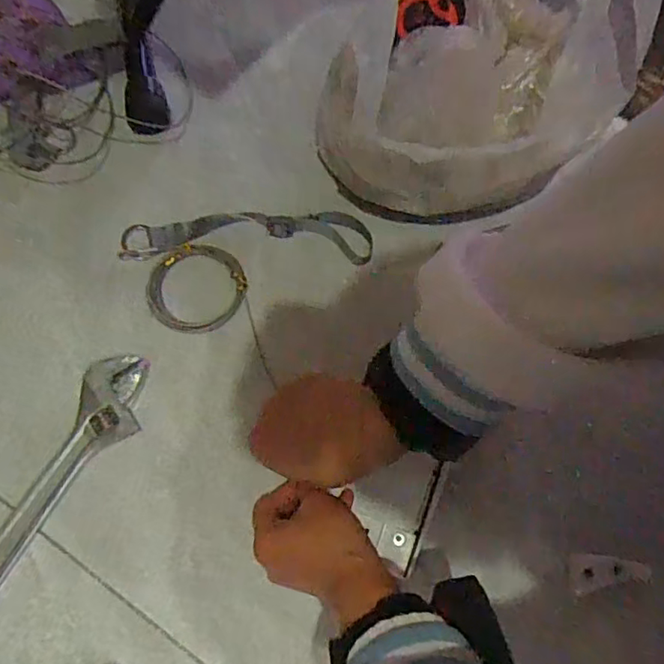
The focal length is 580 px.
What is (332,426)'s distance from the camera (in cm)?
35.0

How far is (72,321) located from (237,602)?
271 mm

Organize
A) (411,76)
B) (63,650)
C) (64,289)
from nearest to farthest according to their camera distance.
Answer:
1. (411,76)
2. (63,650)
3. (64,289)

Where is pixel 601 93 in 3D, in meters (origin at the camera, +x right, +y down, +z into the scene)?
(0.187, -0.166, 0.404)

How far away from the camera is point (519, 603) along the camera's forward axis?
17.54 inches

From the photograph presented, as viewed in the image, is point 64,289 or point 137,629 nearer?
point 137,629

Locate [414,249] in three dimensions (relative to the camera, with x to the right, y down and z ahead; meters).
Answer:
(0.075, -0.075, 0.526)

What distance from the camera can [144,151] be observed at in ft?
1.81

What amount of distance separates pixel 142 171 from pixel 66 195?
0.07m

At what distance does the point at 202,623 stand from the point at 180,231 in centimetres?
32.5

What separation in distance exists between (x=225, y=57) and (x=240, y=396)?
1.147ft

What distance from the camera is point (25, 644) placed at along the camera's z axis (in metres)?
0.44

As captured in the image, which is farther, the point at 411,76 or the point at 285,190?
the point at 285,190

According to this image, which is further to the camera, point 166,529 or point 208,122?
point 208,122

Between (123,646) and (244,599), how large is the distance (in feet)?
0.31

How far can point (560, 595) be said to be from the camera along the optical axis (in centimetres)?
44.6

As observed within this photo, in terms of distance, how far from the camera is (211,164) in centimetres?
55.0

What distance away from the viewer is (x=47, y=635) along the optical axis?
438 mm

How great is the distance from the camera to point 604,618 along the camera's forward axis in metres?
0.43

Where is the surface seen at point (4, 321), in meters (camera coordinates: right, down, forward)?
(-0.282, -0.009, 0.502)

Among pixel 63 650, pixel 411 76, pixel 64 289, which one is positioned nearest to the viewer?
pixel 411 76

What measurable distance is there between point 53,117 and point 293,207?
25.0cm

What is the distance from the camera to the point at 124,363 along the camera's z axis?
19.20 inches
